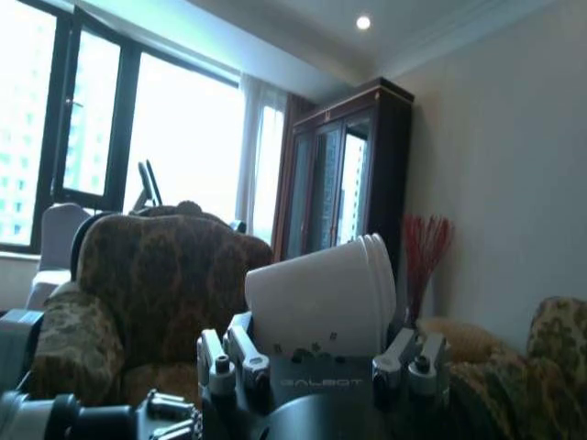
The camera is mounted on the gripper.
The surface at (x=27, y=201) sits 9.9 feet from the camera.
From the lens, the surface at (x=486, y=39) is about 7.4 feet away.
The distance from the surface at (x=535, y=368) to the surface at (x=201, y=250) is 5.2 feet.
